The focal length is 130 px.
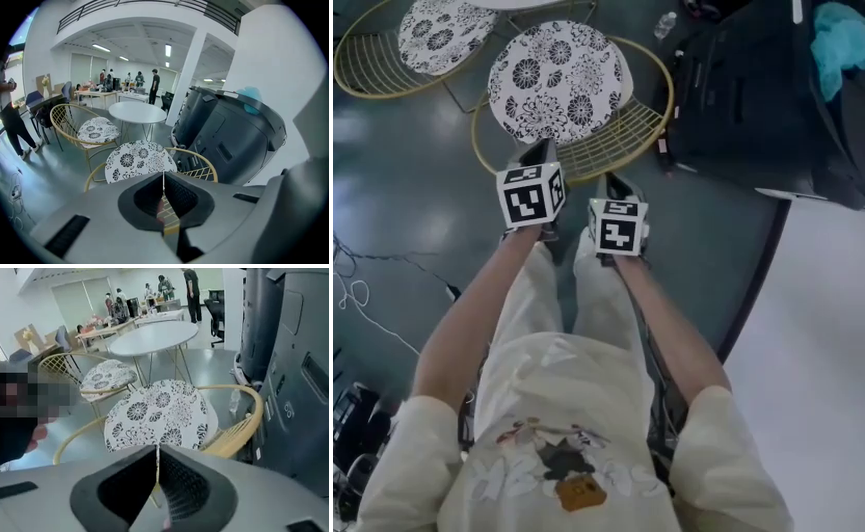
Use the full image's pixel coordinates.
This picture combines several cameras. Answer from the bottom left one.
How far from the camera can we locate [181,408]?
1.612 feet

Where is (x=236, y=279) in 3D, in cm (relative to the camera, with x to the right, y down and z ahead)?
(78.5, -123.6, 98.2)

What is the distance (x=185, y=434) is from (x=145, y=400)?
0.804 ft

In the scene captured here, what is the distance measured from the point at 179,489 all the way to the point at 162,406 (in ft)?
1.485

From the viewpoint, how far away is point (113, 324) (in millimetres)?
2042

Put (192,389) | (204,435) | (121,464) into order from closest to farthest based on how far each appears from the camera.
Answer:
(121,464)
(204,435)
(192,389)

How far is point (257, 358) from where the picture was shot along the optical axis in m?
0.830

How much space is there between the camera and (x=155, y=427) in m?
0.471

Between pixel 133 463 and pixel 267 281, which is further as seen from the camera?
pixel 267 281

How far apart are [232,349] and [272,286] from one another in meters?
1.167

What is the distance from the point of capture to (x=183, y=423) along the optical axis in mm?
444

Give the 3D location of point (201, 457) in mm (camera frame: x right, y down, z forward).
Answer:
(24, 37, 84)

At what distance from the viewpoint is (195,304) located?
278.4cm

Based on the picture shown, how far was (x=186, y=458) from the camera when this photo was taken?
0.083 m

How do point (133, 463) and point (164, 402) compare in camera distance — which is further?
point (164, 402)

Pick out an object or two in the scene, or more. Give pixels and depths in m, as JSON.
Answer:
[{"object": "chair", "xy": [161, 414], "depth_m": 0.508}]

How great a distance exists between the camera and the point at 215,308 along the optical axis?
1.574m
